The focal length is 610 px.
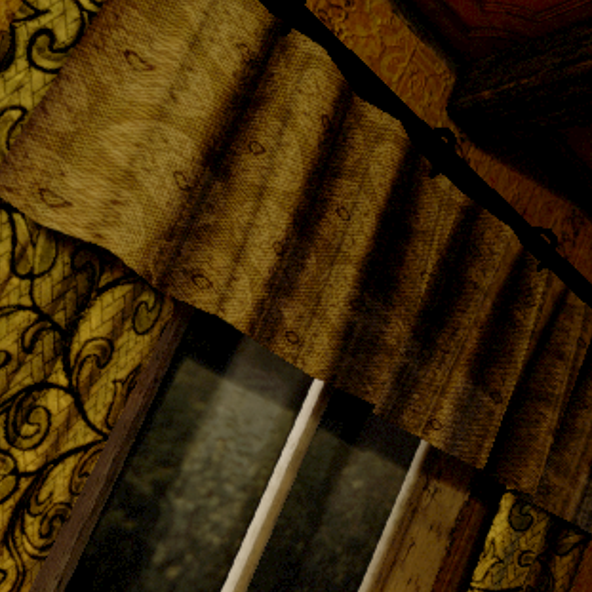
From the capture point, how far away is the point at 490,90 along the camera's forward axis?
4.88ft

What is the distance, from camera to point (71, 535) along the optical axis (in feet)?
3.39

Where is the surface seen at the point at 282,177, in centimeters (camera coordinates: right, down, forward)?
(-3, -19, 103)

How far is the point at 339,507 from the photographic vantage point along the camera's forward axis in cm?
150

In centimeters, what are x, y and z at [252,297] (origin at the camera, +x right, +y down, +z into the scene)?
(-8, 1, 99)

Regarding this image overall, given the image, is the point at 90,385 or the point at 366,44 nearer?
the point at 90,385

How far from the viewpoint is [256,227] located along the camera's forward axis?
990mm

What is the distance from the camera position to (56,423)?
0.85 m

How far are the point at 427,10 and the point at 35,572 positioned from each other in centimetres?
140

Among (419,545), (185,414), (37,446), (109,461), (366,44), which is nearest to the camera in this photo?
(37,446)

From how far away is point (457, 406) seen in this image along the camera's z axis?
1.34m

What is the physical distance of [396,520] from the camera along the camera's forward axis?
158 centimetres

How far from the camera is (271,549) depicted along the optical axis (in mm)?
1382

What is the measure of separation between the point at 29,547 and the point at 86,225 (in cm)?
50

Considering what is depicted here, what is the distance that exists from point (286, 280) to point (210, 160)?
0.23 m

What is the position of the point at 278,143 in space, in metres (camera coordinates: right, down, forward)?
(-0.04, -0.24, 1.03)

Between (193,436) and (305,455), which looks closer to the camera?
(193,436)

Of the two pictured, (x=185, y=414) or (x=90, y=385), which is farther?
(x=185, y=414)

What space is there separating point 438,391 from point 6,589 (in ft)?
2.94

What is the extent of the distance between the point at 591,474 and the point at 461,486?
0.30 meters

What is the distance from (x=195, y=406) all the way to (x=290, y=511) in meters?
0.38

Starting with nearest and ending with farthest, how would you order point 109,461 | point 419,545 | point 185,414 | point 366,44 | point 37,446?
point 37,446 < point 109,461 < point 185,414 < point 366,44 < point 419,545

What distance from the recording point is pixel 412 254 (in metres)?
1.21
